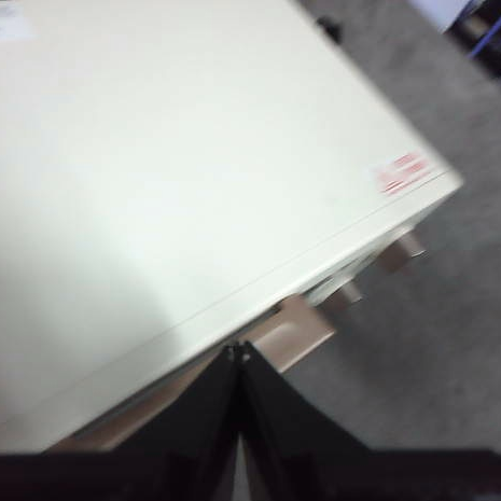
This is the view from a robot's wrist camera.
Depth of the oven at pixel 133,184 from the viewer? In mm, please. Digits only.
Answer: 225
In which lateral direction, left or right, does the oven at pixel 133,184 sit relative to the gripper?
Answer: left
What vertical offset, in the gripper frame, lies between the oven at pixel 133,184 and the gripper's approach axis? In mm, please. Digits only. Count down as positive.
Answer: -24
